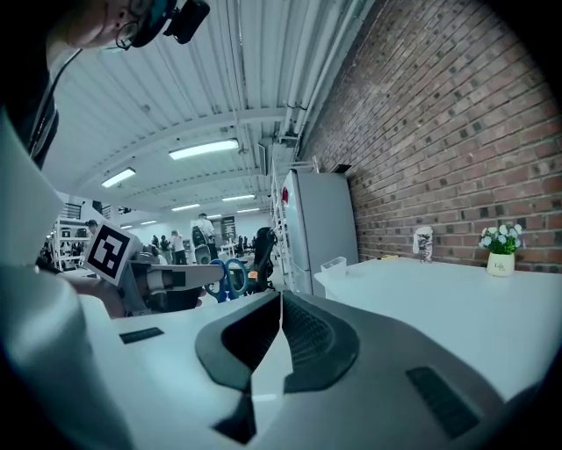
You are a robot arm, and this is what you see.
Q1. which one is more distant pixel (248, 124) or pixel (369, 161)
(A) pixel (248, 124)
(B) pixel (369, 161)
A1. A

Q2. Give me the range from the camera to pixel (377, 215).
(A) 62.3 inches
(B) 35.6 inches
(C) 108.9 inches
A2. B

Q3. I'm trying to figure out if pixel (311, 292) or pixel (203, 202) is closer to the camera. Which?
(A) pixel (203, 202)
(B) pixel (311, 292)
A3. B

Q4. Determine the distance from pixel (311, 292) to pixel (255, 169).
(A) 260.9 inches
(B) 516.9 inches
(C) 1024.0 inches
(D) 131.7 inches
A4. D

Q5. Please identify which of pixel (255, 169) and pixel (331, 206) is nearest the camera.
(A) pixel (331, 206)
(B) pixel (255, 169)
A5. A

Q6. Work out how far pixel (369, 161) is from pixel (377, 215).
(A) 34.2 inches
(B) 68.0 inches
(C) 17.2 inches
A6. C

